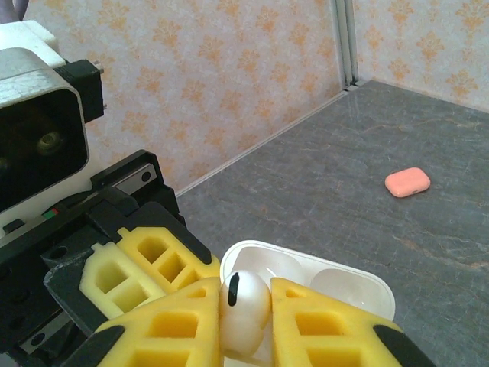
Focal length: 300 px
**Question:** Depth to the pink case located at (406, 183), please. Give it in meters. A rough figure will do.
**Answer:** 0.46 meters.

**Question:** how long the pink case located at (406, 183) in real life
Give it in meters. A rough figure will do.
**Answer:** 0.06 meters.

